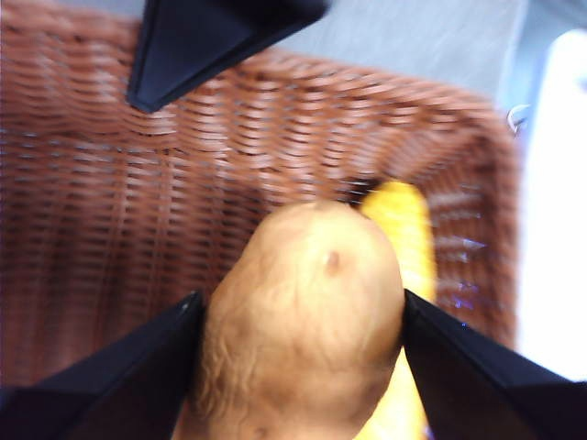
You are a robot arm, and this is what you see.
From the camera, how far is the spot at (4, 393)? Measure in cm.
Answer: 5.7
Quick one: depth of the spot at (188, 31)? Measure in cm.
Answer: 14.9
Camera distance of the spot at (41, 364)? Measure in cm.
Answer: 18.8
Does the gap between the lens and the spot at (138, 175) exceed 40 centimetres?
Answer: no
